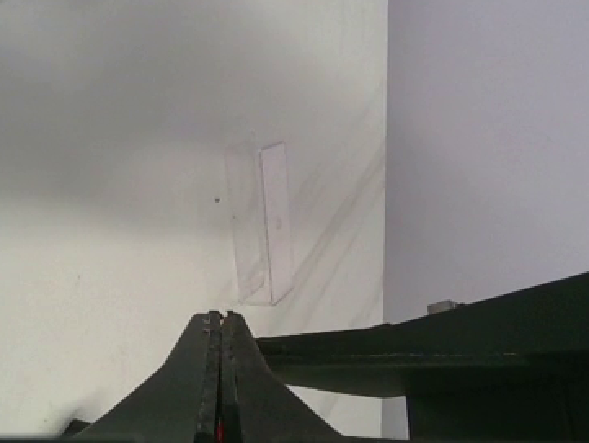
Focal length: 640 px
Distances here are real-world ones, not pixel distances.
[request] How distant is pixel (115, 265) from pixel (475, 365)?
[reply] About 15.8 cm, straight-line.
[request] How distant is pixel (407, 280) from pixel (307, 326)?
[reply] About 29.3 cm, straight-line.
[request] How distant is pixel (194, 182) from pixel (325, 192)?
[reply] About 21.2 cm, straight-line.
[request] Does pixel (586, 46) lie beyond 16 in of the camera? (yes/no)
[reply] Yes.
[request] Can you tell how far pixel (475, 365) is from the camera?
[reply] About 15.7 cm from the camera.
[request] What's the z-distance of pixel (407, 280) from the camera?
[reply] Approximately 75.7 cm.
